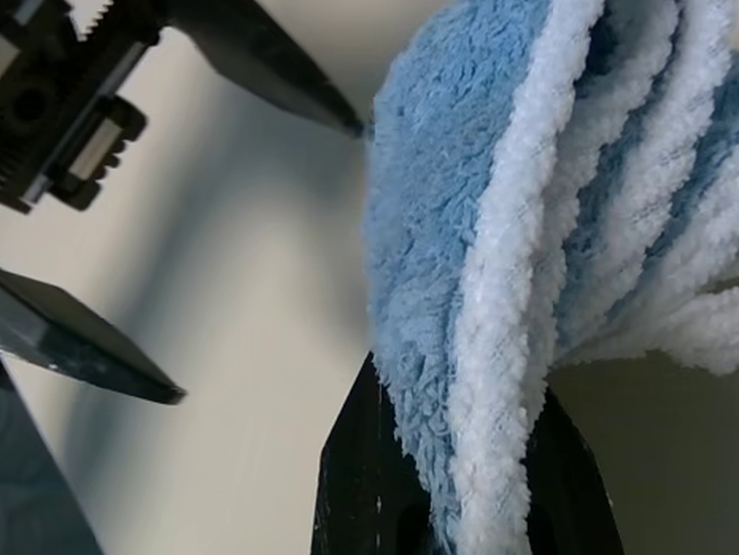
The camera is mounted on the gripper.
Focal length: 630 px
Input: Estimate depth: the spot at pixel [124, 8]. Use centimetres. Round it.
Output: 17 centimetres
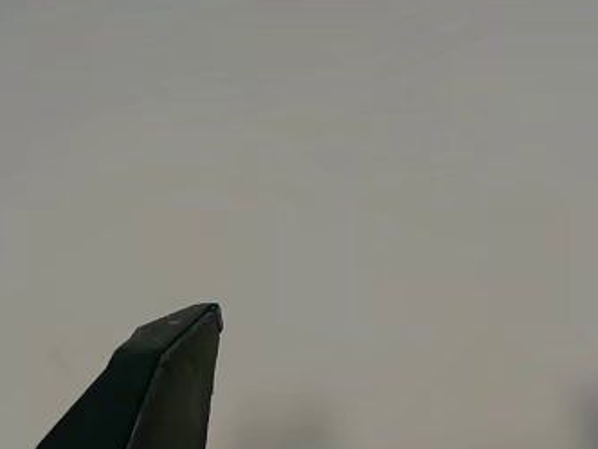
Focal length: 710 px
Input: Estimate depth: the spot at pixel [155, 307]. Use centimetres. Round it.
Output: 20 centimetres
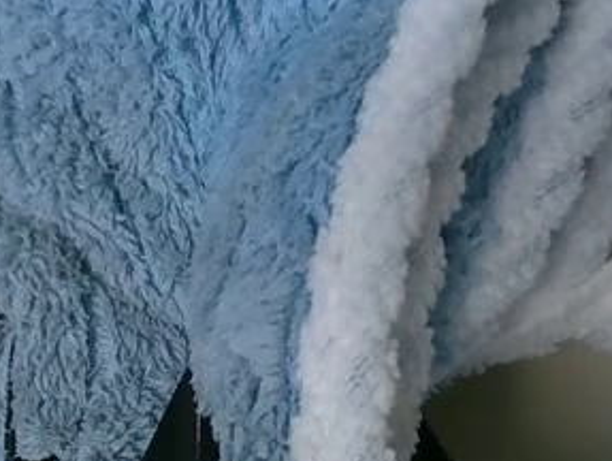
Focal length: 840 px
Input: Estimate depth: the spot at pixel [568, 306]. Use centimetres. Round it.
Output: 10 centimetres
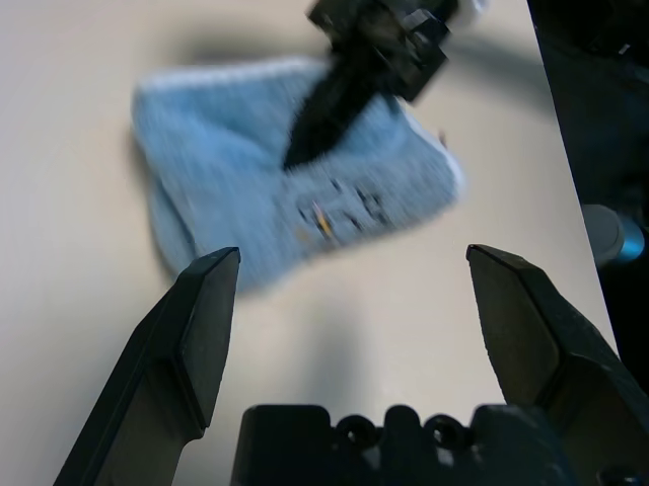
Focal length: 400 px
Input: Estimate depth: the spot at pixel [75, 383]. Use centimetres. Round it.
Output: 16 centimetres
